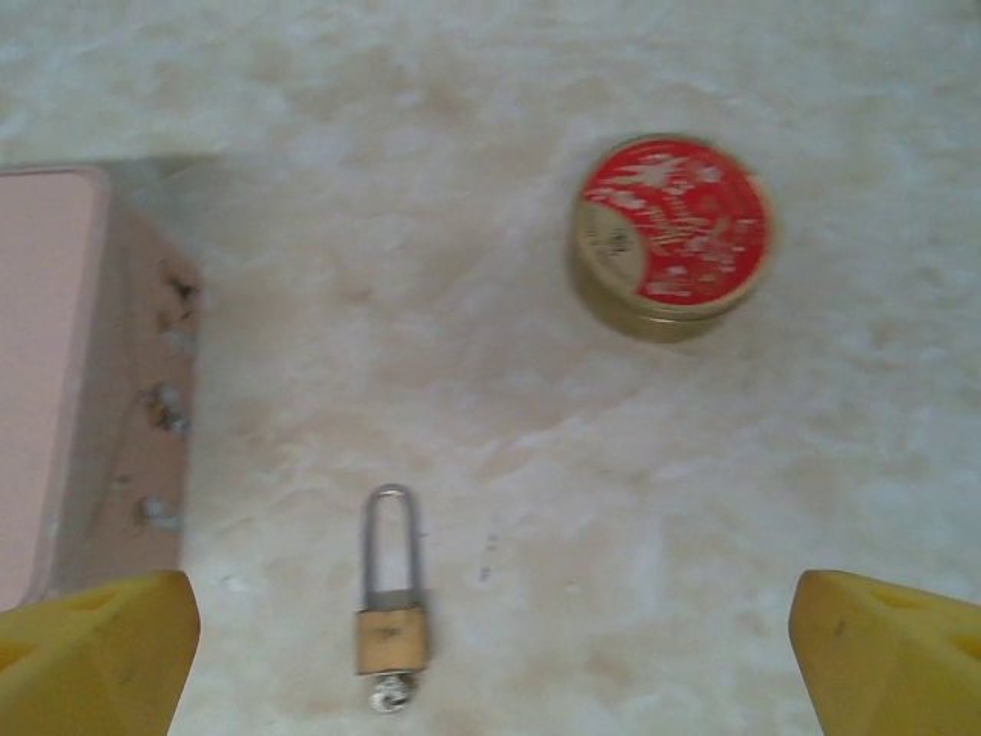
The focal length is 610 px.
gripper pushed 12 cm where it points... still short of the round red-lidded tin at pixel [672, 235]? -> Yep.
